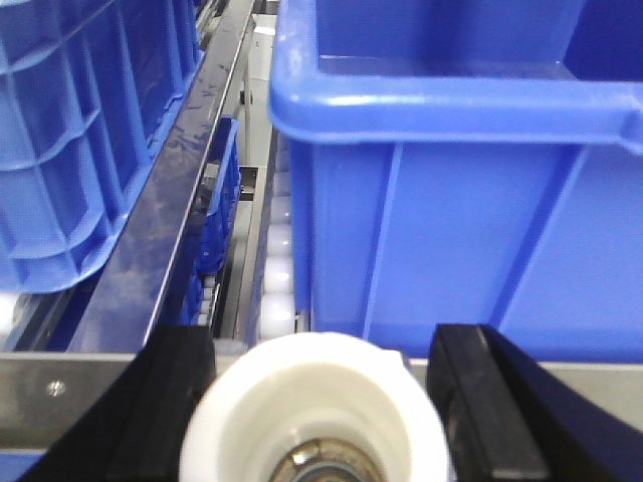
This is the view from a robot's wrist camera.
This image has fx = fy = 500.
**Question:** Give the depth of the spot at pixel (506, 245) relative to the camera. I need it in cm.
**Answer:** Roughly 22.4 cm.

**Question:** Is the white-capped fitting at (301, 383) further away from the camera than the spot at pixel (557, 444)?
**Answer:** Yes.

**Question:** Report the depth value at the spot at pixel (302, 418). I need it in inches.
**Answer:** Roughly 3.9 in.

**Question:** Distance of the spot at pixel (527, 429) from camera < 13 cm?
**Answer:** Yes.

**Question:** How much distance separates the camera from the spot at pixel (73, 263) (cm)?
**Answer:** Roughly 29.2 cm.

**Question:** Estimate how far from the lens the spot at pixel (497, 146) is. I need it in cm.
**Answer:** Roughly 18.6 cm.

